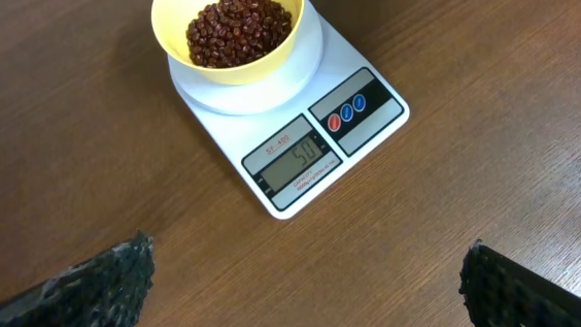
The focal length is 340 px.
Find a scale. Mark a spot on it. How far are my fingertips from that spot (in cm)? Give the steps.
Where the fingertips would meet: pixel (309, 260), depth: about 9.5 cm
Scale: pixel (295, 125), depth: about 29.1 cm
Forward = object depth - fingertip depth = 29.1 - 9.5 = 19.6 cm
Right of the fingertips: about -1.5 cm
Down from the fingertips: about -4.8 cm
Total distance = sqrt(forward^2 + right^2 + down^2) = sqrt(19.6^2 + (-1.5)^2 + (-4.8)^2) = 20.2 cm
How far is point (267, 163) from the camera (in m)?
0.28
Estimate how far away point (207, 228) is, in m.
0.29
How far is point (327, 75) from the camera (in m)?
0.30
